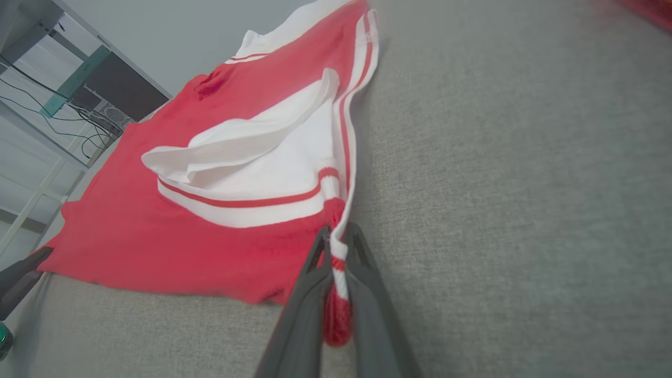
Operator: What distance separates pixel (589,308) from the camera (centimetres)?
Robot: 6.7 centimetres.
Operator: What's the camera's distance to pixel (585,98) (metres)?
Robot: 0.091 metres.
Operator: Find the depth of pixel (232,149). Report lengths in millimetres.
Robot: 153 millimetres.
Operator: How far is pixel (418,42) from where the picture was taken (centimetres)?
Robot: 15.4 centimetres.
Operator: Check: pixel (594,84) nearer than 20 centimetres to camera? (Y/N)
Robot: Y.
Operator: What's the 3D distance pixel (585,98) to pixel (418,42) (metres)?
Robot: 0.094 metres.
